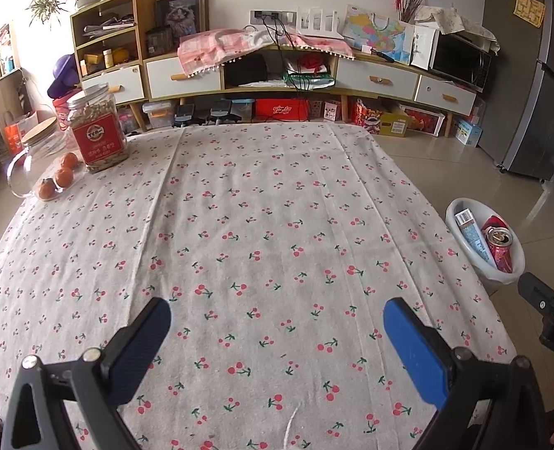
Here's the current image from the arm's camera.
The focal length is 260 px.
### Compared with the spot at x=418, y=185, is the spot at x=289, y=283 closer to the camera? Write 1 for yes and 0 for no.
1

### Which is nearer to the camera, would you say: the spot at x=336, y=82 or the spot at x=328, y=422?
spot at x=328, y=422

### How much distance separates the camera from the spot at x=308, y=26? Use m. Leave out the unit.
1.039

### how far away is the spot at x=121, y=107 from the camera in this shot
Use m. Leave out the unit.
1.098

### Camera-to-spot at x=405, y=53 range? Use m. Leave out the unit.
1.075

